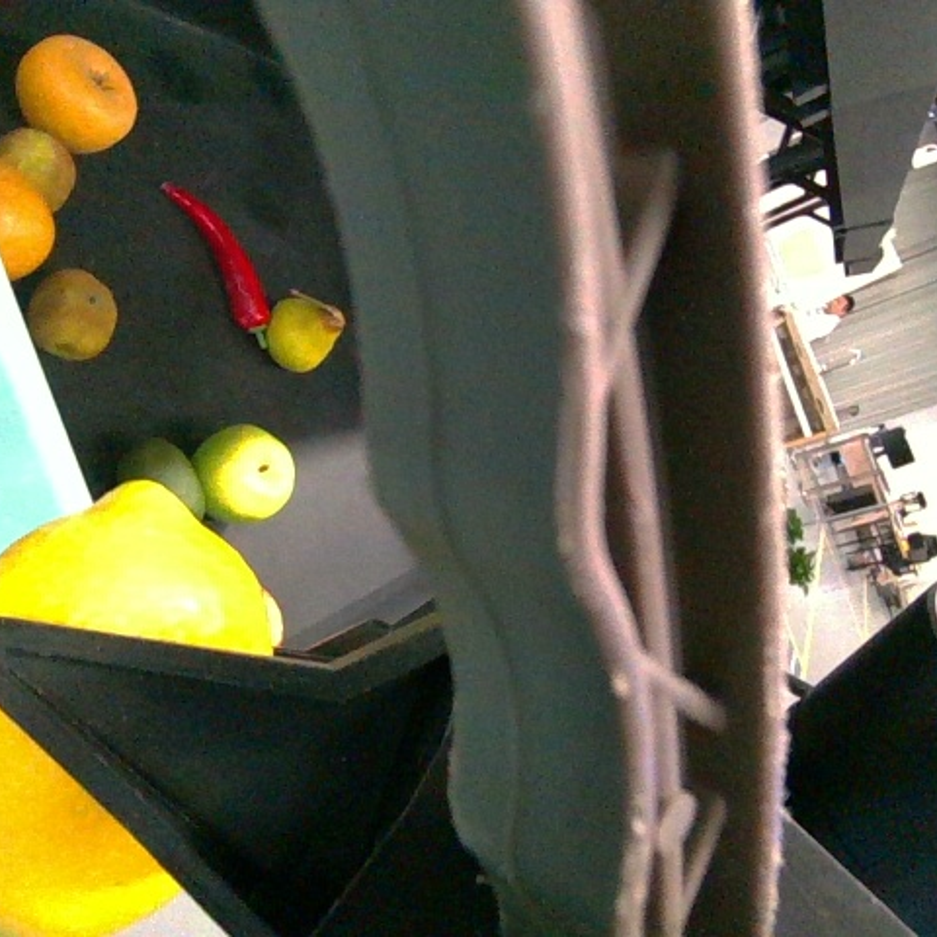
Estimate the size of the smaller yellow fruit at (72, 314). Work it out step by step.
Actual size: about 6.1 cm
Opposite edges: (53, 355), (92, 276)
Size in pixels = sqrt((92 - 53)^2 + (355 - 276)^2) = 88 px
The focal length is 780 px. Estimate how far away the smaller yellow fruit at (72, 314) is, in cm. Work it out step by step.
Depth = focal length * actual size / size in pixels = 780 * 6.1 / 88 = 54.1 cm
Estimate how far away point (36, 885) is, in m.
0.13
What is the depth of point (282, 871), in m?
0.12
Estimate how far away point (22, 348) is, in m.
0.19
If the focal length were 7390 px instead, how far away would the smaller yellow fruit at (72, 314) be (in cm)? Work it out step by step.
Depth = focal length * actual size / size in pixels = 7390 * 6.1 / 88 = 512.3 cm
